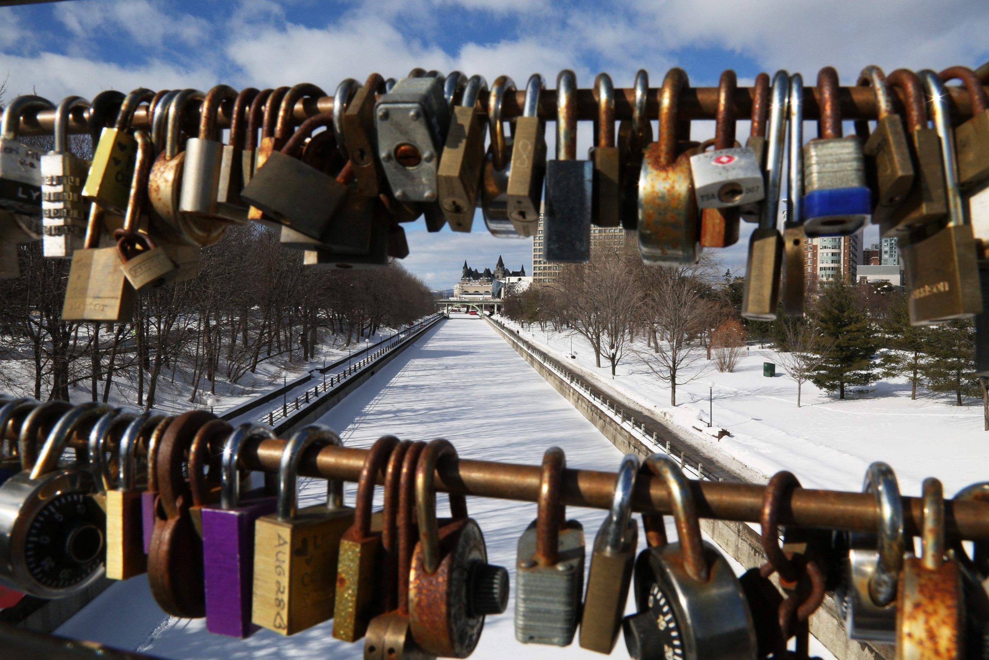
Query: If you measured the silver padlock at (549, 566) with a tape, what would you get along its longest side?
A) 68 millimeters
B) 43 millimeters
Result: A)
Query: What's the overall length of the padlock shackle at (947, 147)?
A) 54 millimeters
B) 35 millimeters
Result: A)
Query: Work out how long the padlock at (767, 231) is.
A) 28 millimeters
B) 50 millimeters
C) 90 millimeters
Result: C)
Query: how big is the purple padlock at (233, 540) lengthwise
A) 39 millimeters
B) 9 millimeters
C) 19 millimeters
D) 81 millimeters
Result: D)
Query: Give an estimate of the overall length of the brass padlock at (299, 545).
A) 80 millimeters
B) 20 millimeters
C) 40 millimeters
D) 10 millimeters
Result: A)
